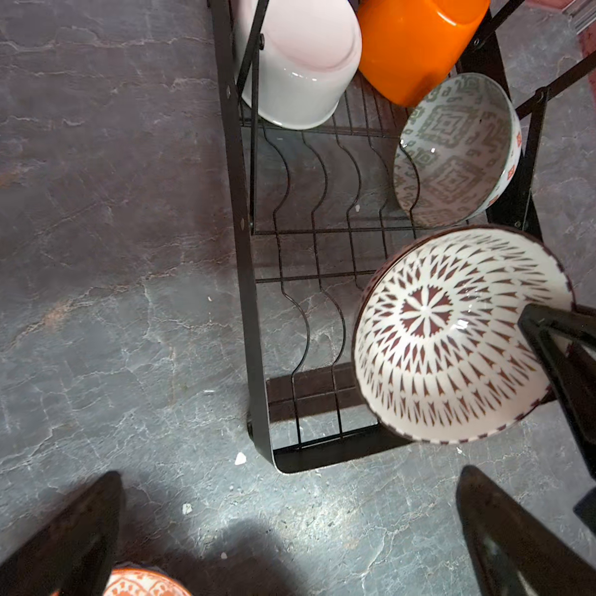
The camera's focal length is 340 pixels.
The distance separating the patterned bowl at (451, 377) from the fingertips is 15.6cm.
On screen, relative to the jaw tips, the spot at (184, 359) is higher.
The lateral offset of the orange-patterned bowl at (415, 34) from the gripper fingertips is 11.4cm to the right.
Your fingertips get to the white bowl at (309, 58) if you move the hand 1.8cm to the right, 12.4cm up and 23.9cm forward.
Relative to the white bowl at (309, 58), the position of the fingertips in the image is lower.
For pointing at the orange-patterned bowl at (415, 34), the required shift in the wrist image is up.
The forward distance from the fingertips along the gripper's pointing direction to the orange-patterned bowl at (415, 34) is 29.7cm.
